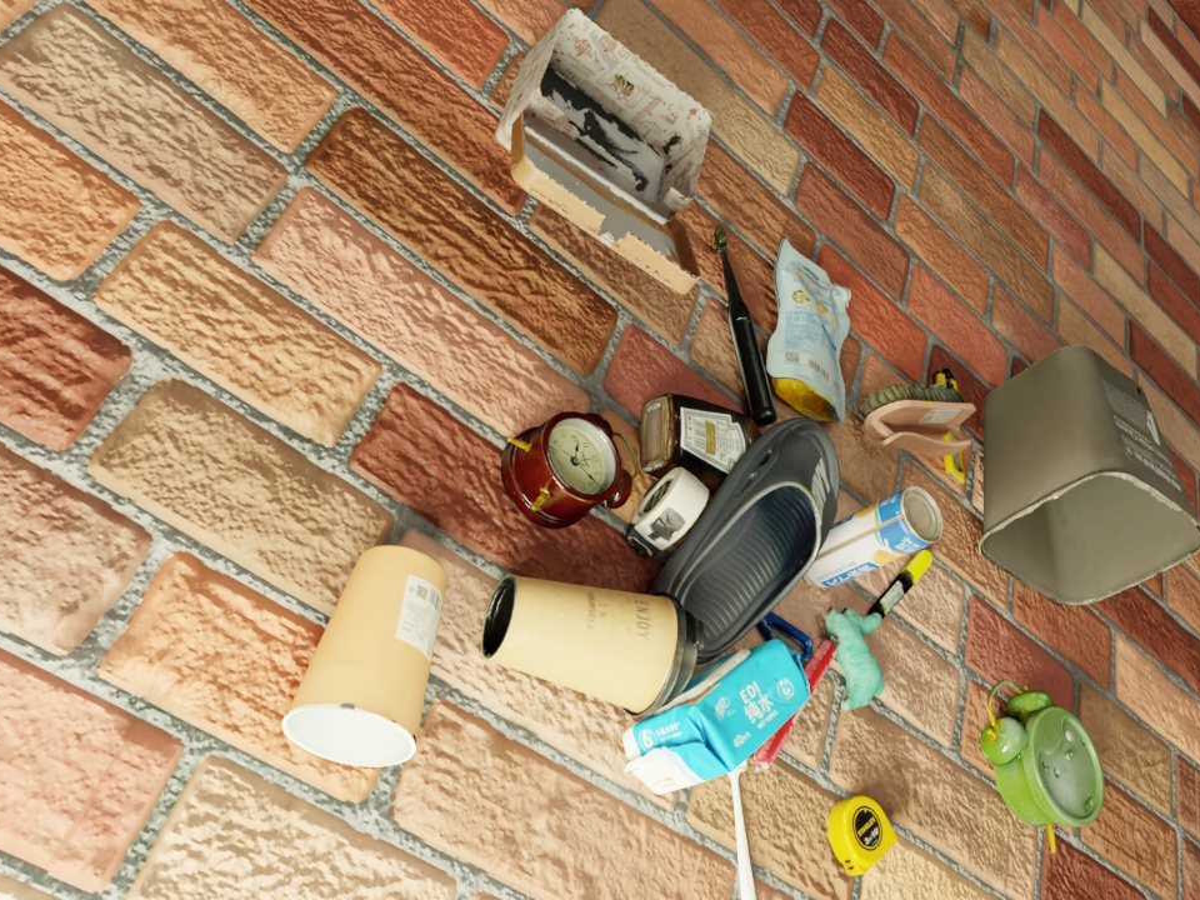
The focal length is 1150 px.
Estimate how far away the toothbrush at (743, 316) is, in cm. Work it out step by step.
Edge pixels: (720, 227), (765, 426)
Actual size across the line of sight ≈ 19.8 cm
Size in the image = √((765 − 720)² + (426 − 227)²) = 204 px
Depth = focal length × actual size / size in the image = 1150 × 19.8 / 204 = 111.6 cm
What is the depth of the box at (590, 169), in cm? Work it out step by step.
Edge pixels: (498, 122), (696, 275)
Actual size across the line of sight ≈ 22.1 cm
Size in the image = √((696 − 498)² + (275 − 122)²) = 250 px
Depth = focal length × actual size / size in the image = 1150 × 22.1 / 250 = 101.7 cm
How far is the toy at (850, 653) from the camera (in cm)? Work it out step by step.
Edge pixels: (850, 608), (853, 710)
Actual size across the line of sight ≈ 9.3 cm
Size in the image = √((853 − 850)² + (710 − 608)²) = 102 px
Depth = focal length × actual size / size in the image = 1150 × 9.3 / 102 = 104.9 cm
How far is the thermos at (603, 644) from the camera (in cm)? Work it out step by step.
Edge pixels: (482, 632), (697, 662)
Actual size across the line of sight ≈ 15.5 cm
Size in the image = √((697 − 482)² + (662 − 632)²) = 217 px
Depth = focal length × actual size / size in the image = 1150 × 15.5 / 217 = 82.1 cm
